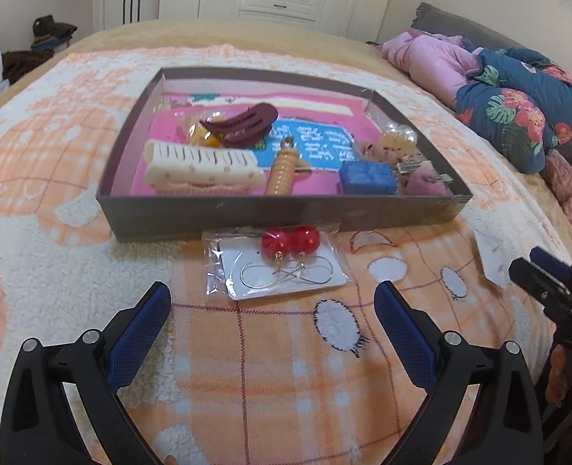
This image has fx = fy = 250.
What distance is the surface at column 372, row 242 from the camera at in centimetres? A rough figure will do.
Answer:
18 centimeters
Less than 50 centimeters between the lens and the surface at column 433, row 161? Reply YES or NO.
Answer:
YES
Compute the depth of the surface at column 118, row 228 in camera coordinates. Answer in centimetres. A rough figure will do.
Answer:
12 centimeters
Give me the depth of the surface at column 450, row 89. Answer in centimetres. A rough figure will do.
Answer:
58 centimeters
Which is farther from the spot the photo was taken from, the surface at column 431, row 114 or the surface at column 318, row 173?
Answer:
the surface at column 431, row 114
